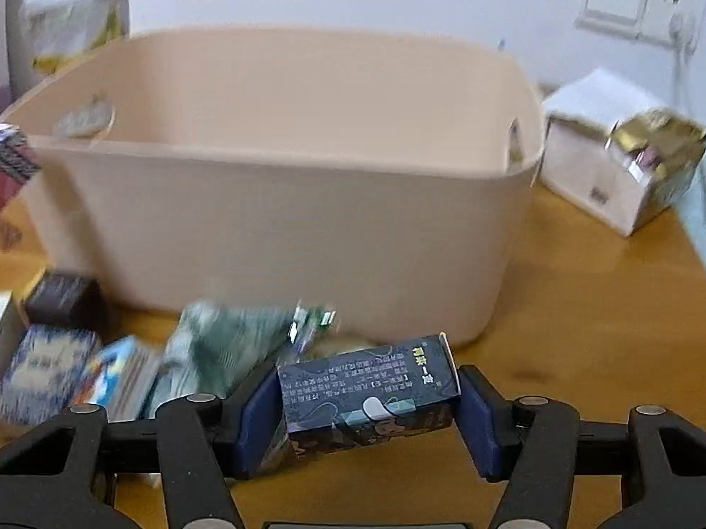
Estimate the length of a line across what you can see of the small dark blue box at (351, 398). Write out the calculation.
Real size ≈ 4.3 cm
Opposite edges: (283, 411), (459, 379)
Size in the image = sqrt((459 - 283)^2 + (411 - 379)^2) = 179 px
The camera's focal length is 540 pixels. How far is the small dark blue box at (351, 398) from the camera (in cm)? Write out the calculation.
Depth = focal length * real size / size in the image = 540 * 4.3 / 179 = 13.0 cm
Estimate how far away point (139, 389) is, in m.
0.22
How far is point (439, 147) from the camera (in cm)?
40.0
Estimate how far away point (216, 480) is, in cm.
7.0
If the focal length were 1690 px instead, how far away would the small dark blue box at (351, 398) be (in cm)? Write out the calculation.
Depth = focal length * real size / size in the image = 1690 * 4.3 / 179 = 40.6 cm
